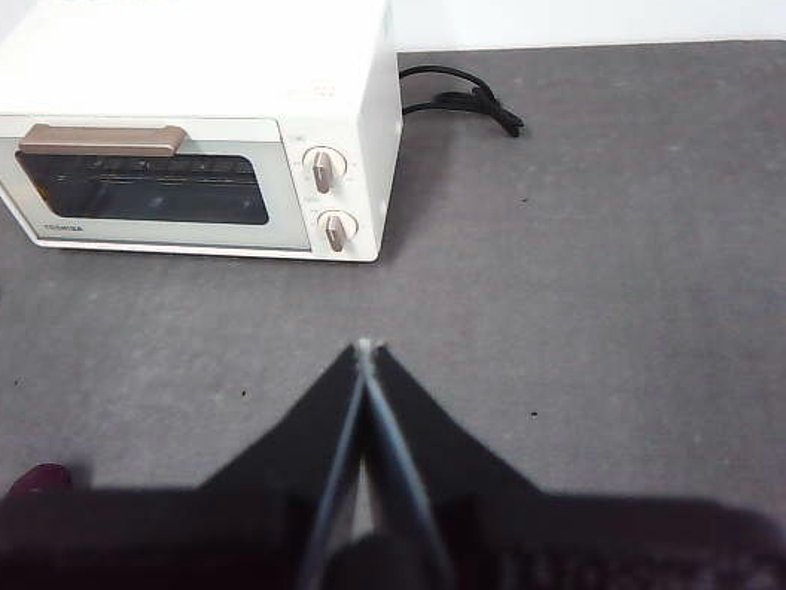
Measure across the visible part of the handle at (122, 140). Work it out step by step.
Physical span: about 13.6 cm
Edge pixels: (21, 138), (180, 142)
Apparent span = sqrt((180 - 21)^2 + (142 - 138)^2) = 159 px
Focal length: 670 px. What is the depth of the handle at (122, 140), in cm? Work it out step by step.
Depth = focal length * physical span / apparent span = 670 * 13.6 / 159 = 57.3 cm
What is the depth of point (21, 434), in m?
0.577
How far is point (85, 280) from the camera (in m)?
0.685
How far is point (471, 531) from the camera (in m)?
0.059
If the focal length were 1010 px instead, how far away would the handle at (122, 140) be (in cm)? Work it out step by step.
Depth = focal length * physical span / apparent span = 1010 * 13.6 / 159 = 86.4 cm
